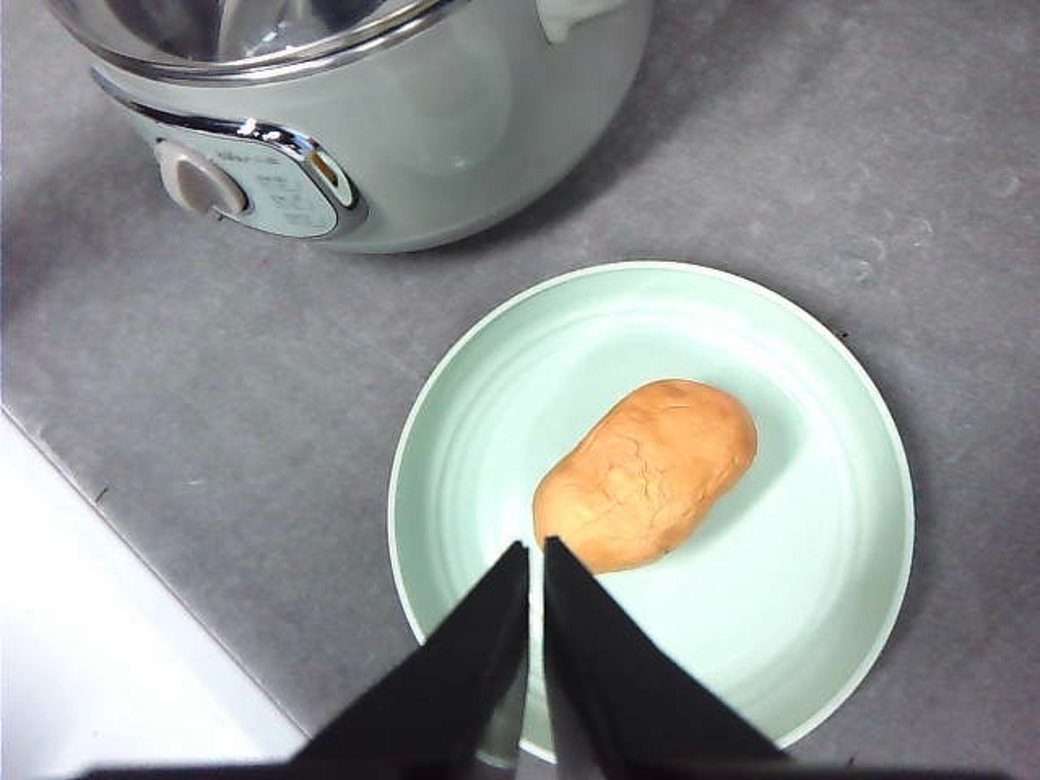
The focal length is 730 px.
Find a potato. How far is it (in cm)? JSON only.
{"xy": [647, 472], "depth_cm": 25.5}
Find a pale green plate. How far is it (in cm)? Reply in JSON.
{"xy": [774, 605], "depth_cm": 28.1}
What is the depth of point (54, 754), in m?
0.324
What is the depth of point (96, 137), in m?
0.446
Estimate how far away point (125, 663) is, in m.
0.332
